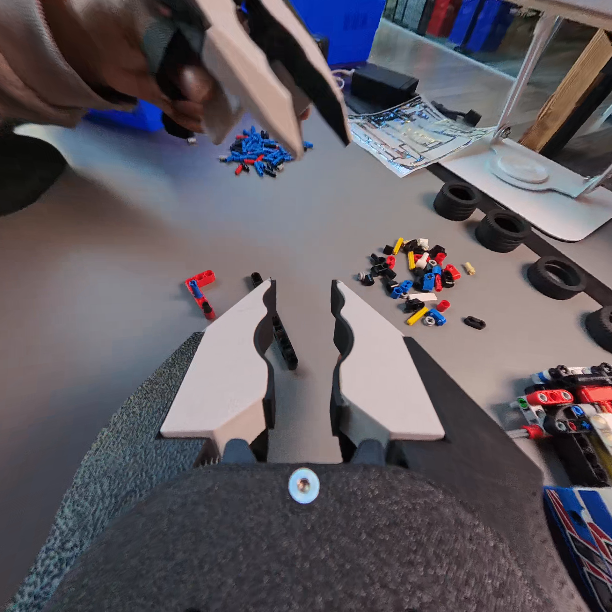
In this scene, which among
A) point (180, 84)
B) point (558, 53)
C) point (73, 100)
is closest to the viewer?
point (180, 84)

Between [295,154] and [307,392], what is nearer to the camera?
[295,154]

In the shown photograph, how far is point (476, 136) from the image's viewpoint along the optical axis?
1.208 feet

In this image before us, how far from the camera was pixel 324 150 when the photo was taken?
34.8 centimetres

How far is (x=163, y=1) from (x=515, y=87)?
408 millimetres

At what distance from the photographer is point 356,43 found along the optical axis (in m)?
0.536

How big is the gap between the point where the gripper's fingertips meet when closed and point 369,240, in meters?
0.133

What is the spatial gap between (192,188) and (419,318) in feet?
0.873

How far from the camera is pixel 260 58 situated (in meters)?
0.127

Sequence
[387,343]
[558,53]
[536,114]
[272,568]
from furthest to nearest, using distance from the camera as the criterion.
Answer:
1. [558,53]
2. [536,114]
3. [387,343]
4. [272,568]

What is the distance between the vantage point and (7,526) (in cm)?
12.5

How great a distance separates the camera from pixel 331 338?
195mm

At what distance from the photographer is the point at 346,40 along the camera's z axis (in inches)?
20.49

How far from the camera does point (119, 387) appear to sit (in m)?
0.164

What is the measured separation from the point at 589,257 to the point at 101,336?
45.8cm

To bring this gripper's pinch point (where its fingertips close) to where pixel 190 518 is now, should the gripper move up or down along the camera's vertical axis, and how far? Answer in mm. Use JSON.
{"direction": "down", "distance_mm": 52}

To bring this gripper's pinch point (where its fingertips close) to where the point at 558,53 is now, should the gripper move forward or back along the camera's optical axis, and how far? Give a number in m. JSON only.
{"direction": "forward", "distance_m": 3.198}

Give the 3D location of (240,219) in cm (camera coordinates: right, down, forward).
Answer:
(-6.6, -8.7, 25.9)

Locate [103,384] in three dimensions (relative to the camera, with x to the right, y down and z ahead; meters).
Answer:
(-0.130, 0.050, 0.164)

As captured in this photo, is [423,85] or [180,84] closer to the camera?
[180,84]

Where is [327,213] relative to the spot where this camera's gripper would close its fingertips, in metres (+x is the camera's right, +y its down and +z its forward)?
(0.023, -0.086, 0.124)

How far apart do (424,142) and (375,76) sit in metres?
0.179

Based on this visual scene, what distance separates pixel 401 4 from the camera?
3883mm

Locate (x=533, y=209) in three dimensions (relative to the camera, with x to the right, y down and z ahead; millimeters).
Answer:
(270, -115, 305)

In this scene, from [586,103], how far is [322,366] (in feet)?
6.661

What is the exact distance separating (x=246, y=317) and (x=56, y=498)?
0.473ft

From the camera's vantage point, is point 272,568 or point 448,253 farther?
point 448,253
